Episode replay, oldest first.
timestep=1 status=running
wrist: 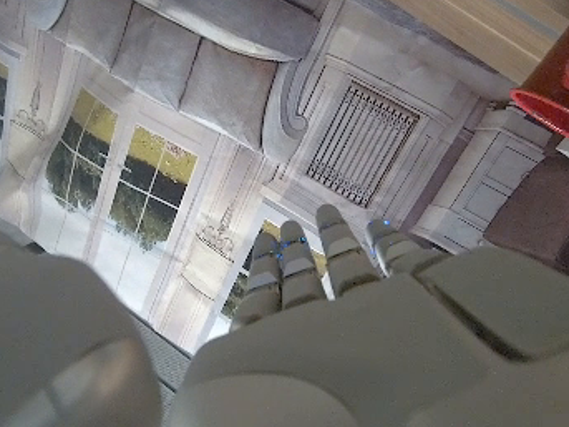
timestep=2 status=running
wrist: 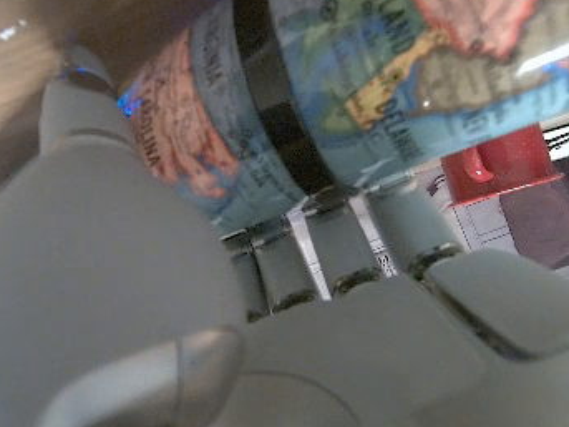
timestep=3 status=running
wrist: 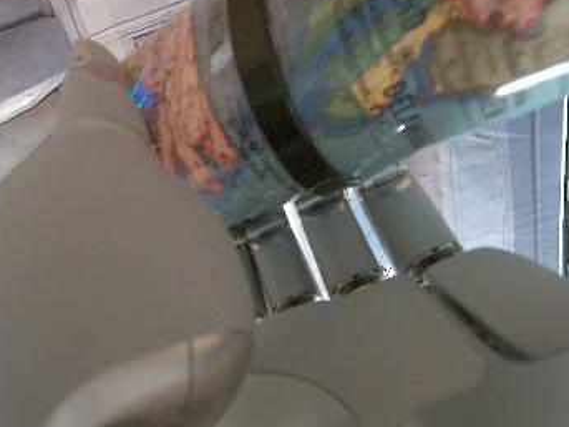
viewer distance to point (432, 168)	692 mm
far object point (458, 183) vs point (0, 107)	point (458, 183)
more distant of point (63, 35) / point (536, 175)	point (536, 175)
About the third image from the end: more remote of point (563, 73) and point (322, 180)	point (322, 180)
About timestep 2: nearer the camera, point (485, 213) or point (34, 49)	point (34, 49)
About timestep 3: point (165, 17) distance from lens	542 mm
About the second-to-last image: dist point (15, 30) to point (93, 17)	21 mm
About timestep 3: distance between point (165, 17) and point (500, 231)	708 mm
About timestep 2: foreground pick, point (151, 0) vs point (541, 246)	point (151, 0)
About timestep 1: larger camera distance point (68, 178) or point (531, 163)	point (68, 178)
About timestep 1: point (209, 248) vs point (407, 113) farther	point (209, 248)
